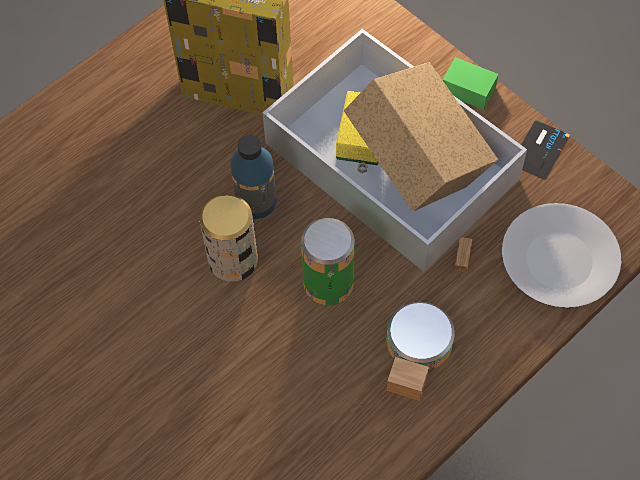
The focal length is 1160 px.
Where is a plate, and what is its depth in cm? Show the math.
Pixel: (561, 255)
Opposite edges: (502, 255), (620, 255)
Apparent size = 620 - 502 = 118 px
Physical size ≈ 15.5 cm
Distance from the camera = focal length * physical size / apparent size = 1160 * 15.5 / 118 = 152.4 cm
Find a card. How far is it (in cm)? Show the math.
Pixel: (542, 148)
Opposite edges: (523, 140), (557, 157)
Apparent size = sqrt((557 - 523)^2 + (157 - 140)^2) = 38 px
Physical size ≈ 5.3 cm
Distance from the camera = focal length * physical size / apparent size = 1160 * 5.3 / 38 = 161.8 cm
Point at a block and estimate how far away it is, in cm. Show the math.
Pixel: (407, 378)
Opposite edges: (390, 373), (424, 383)
Apparent size = sqrt((424 - 390)^2 + (383 - 373)^2) = 35 px
Physical size ≈ 4.4 cm
Distance from the camera = focal length * physical size / apparent size = 1160 * 4.4 / 35 = 145.8 cm
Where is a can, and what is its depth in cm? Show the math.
Pixel: (229, 237)
Opposite edges: (204, 241), (254, 234)
Apparent size = sqrt((254 - 204)^2 + (241 - 234)^2) = 50 px
Physical size ≈ 6.3 cm
Distance from the camera = focal length * physical size / apparent size = 1160 * 6.3 / 50 = 146.2 cm
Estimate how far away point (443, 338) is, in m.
1.459
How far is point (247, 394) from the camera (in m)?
1.464
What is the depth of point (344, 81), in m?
1.696
